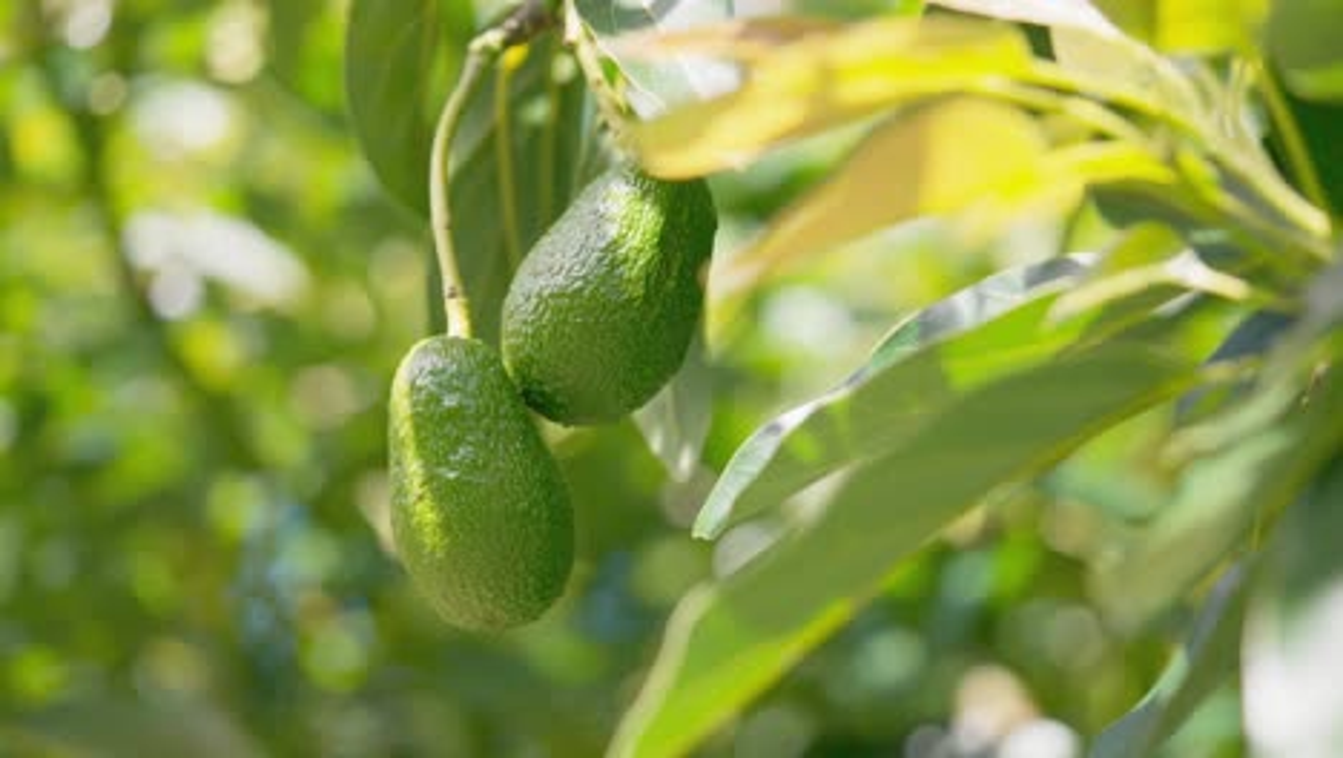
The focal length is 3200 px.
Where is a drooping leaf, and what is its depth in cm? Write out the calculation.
Pixel: (939, 179)
Opposite edges: (721, 271), (1140, 150)
Size in pixels = sqrt((1140 - 721)**2 + (271 - 150)**2) = 436 px
True size ~ 11.6 cm
Distance = focal length * true size / size in pixels = 3200 * 11.6 / 436 = 85.1 cm
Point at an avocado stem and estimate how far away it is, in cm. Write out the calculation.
Pixel: (440, 199)
Opposite edges: (449, 334), (472, 50)
Size in pixels = sqrt((472 - 449)**2 + (334 - 50)**2) = 285 px
True size ~ 10.7 cm
Distance = focal length * true size / size in pixels = 3200 * 10.7 / 285 = 120.1 cm
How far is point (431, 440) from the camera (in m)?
1.13
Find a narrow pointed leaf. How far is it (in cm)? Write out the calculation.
Pixel: (896, 389)
Opposite edges: (695, 523), (1086, 265)
Size in pixels = sqrt((1086 - 695)**2 + (523 - 265)**2) = 468 px
True size ~ 13.7 cm
Distance = focal length * true size / size in pixels = 3200 * 13.7 / 468 = 93.7 cm
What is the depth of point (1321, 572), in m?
0.80
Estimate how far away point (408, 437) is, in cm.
114.3
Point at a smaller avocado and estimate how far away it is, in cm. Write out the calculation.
Pixel: (474, 489)
Opposite edges: (434, 337), (509, 624)
Size in pixels = sqrt((509 - 434)**2 + (624 - 337)**2) = 297 px
True size ~ 10.4 cm
Distance = focal length * true size / size in pixels = 3200 * 10.4 / 297 = 112.1 cm
